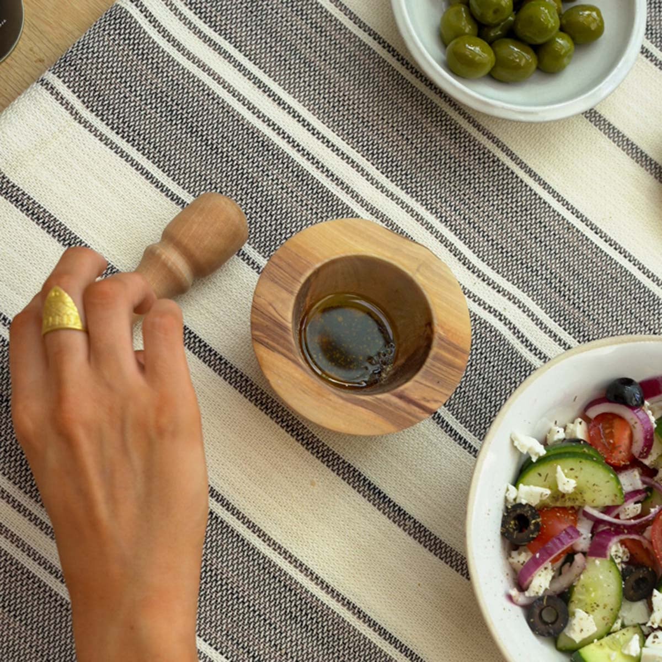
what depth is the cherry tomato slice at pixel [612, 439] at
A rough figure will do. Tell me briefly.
The distance from the camera to the cherry tomato slice at pixel [612, 439] is 55 centimeters.

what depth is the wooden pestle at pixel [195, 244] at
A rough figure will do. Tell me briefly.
The distance from the camera to the wooden pestle at pixel [195, 244] is 54 centimeters.

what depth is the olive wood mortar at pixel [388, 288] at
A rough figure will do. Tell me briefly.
The distance from the camera to the olive wood mortar at pixel [388, 288] is 54 centimeters.

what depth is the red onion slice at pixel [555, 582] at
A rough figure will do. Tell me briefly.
The distance from the camera to the red onion slice at pixel [555, 582] is 55 centimeters.

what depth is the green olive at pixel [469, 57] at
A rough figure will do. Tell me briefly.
The distance from the camera to the green olive at pixel [469, 57] is 56 centimeters.

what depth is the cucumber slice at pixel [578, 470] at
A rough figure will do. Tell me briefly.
The distance from the camera to the cucumber slice at pixel [578, 470] is 53 centimeters.

